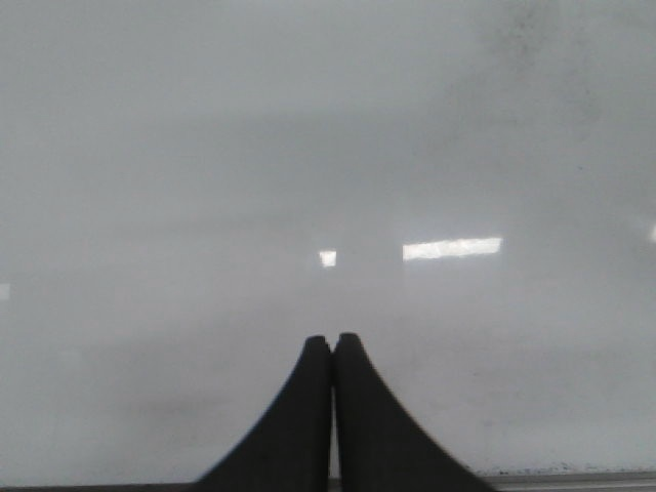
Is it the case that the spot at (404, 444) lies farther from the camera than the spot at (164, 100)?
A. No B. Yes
A. No
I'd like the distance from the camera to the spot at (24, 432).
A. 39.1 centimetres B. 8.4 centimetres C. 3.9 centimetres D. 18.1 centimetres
D. 18.1 centimetres
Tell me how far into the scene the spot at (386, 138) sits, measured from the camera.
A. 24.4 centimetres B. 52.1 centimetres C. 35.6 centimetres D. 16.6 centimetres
D. 16.6 centimetres
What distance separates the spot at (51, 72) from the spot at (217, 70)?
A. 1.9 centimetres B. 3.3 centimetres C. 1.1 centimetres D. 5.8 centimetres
D. 5.8 centimetres
